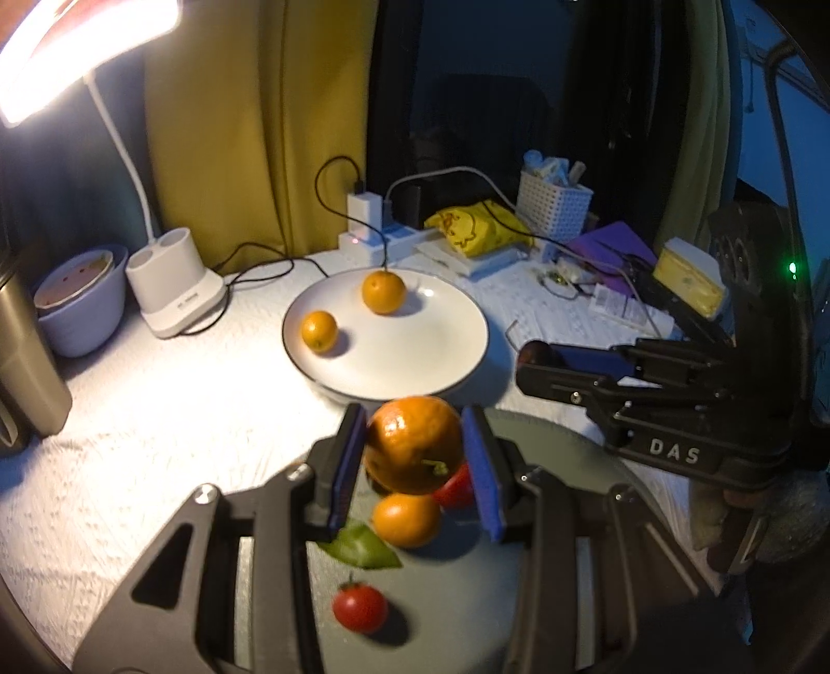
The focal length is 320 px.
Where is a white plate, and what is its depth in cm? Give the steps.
Pixel: (422, 349)
Edges: (282, 335), (488, 335)
Size in pixels = 488 - 282 = 206 px
True size ≈ 17.4 cm
Depth = focal length · true size / size in pixels = 320 · 17.4 / 206 = 27.0 cm
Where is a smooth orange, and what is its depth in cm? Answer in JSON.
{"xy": [413, 452], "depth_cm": 10.5}
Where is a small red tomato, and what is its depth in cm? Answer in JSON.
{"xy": [353, 604], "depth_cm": 10.6}
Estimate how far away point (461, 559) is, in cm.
14.9
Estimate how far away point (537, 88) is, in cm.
52.2
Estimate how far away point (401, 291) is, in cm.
30.2
